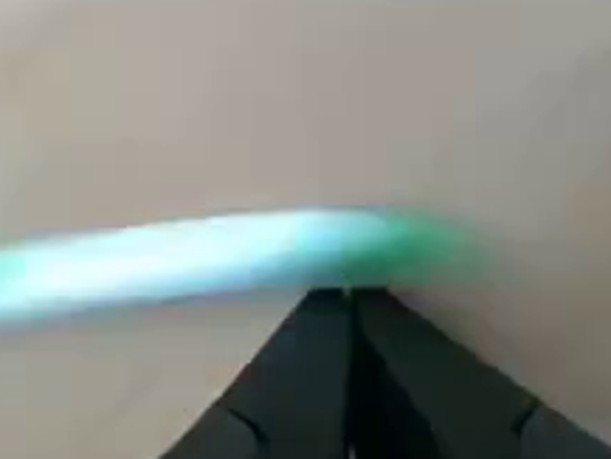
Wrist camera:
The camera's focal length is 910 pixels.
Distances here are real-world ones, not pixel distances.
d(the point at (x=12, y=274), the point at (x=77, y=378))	1.9 cm
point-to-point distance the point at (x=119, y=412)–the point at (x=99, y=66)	5.1 cm
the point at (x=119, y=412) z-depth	13.5 cm
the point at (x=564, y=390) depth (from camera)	11.4 cm
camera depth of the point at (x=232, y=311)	12.7 cm
